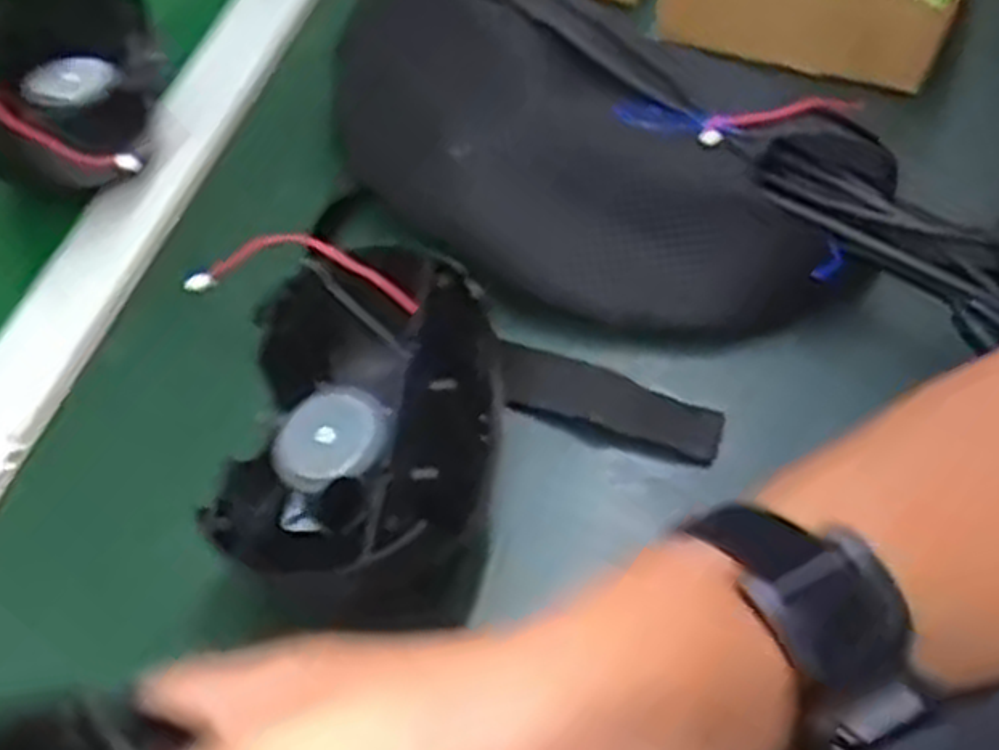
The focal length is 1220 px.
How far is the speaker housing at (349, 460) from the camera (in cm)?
44.8
